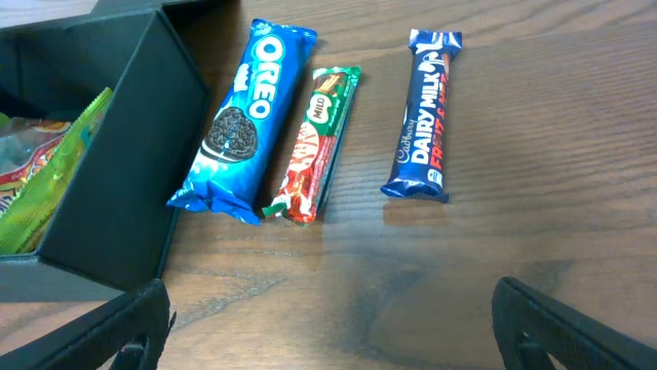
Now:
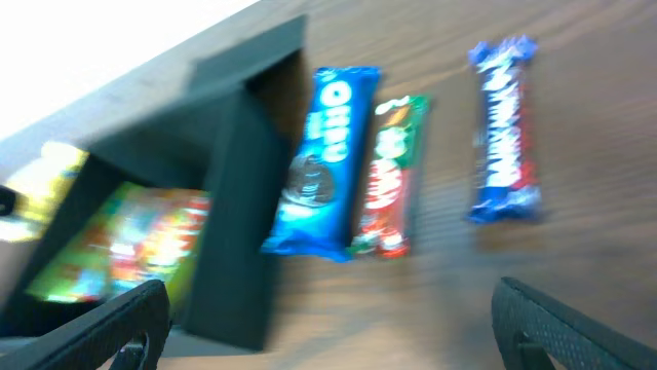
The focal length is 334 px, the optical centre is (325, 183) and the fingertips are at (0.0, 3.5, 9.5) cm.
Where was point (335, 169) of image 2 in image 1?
[256, 126]
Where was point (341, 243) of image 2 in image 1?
[254, 202]
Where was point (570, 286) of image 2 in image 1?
[464, 261]
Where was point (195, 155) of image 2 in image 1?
[96, 83]
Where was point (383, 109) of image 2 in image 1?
[316, 74]
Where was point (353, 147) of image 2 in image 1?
[278, 107]
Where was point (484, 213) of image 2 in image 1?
[402, 187]
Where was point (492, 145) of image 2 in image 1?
[420, 122]
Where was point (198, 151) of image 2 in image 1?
[100, 77]
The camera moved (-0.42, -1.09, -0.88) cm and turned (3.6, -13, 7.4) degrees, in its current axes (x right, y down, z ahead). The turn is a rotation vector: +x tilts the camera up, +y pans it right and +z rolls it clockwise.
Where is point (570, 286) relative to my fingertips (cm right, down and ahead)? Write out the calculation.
In image 1: (464, 261)
Lens distortion: small
Without the rotation = (464, 261) rotated by (-3.6, 13, -7.4) degrees = (580, 269)
Shift in y = 269 - 286 = -17 px
Pixels from centre = 269 - 183 = 86 px
Depth = (focal length × move down - pixels from centre × move ahead) / shift = (334 × (-1.09) - 86 × (-0.88)) / (-17) = (-364.06 - (-75.68)) / (-17) = -288.38 / (-17) = 17.0 cm
Right of the camera ≈ 12.7 cm
Down from the camera ≈ 5.3 cm
Offset = (right, down, depth) - fingertips = (12.7, 5.3, 17.0) - (0.0, 3.5, 9.5) = (12.7, 1.8, 7.5) cm
Would the fingertips close on that exact spot? no
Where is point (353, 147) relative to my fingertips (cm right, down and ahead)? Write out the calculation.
In image 1: (278, 107)
Lens distortion: small
Without the rotation = (278, 107) rotated by (-3.6, 13, -7.4) degrees = (346, 131)
Shift in y = 131 - 147 = -16 px
Pixels from centre = 131 - 183 = -52 px
Depth = (focal length × move down - pixels from centre × move ahead) / shift = (334 × (-1.09) - (-52) × (-0.88)) / (-16) = (-364.06 - 45.76) / (-16) = -409.82 / (-16) = 25.6 cm
Right of the camera = (x - centre x) × depth / focal length = (353 - 325) × 25.6 / 334 = 2.1 cm
Down from the camera = (y - centre y) × depth / focal length = (147 - 183) × 25.6 / 334 = -2.8 cm
Offset = (right, down, depth) - fingertips = (2.1, -2.8, 25.6) - (0.0, 3.5, 9.5) = (2.1, -6.3, 16.1) cm
Would the fingertips close on that exact spot? no
